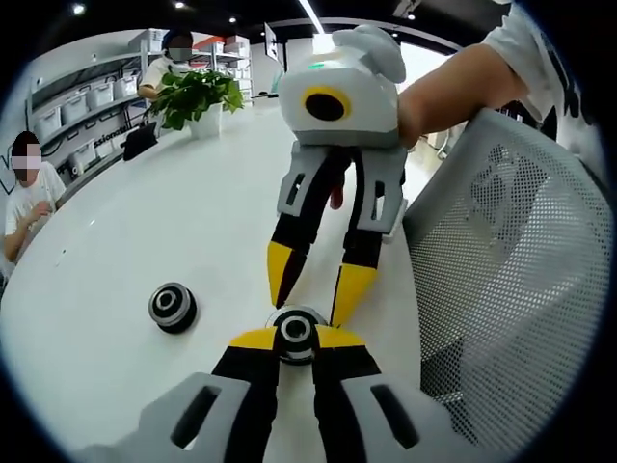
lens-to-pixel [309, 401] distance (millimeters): 100
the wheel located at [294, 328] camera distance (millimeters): 126
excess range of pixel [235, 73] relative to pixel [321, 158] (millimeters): 2621
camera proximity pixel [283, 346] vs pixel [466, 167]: pixel [283, 346]
